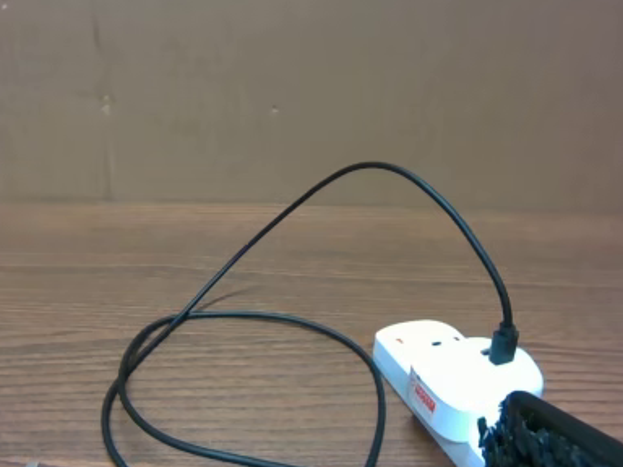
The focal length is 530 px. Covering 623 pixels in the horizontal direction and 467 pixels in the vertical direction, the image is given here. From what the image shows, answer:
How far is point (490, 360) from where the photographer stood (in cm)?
30.9

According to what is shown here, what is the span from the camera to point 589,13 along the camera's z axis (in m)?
0.573

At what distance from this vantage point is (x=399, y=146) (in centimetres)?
61.9

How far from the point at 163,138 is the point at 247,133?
0.098 metres

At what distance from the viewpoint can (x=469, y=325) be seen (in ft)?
1.446

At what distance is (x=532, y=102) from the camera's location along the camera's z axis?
2.000ft

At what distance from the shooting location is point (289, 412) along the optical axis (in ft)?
1.114

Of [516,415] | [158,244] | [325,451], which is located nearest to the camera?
[516,415]

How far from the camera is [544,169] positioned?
647mm

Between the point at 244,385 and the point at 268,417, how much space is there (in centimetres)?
3.3

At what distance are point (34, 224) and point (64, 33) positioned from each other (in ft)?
0.688

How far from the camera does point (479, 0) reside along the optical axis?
1.825 feet

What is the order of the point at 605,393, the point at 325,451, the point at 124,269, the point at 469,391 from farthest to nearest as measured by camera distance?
the point at 124,269 → the point at 605,393 → the point at 325,451 → the point at 469,391

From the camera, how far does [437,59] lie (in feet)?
1.900

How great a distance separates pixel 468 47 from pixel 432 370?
0.396 metres

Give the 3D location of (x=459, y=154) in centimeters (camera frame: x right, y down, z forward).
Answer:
(16.7, -9.1, 62.9)

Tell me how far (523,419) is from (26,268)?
48.0 centimetres

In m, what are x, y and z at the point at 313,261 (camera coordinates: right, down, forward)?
(0.000, 0.027, 0.515)

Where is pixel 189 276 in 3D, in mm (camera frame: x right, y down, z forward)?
(-113, 39, 473)

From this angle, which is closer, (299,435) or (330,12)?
(299,435)

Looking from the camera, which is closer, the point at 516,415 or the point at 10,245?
the point at 516,415

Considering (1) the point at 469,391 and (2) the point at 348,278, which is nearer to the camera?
(1) the point at 469,391

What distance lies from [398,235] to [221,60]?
10.53 inches
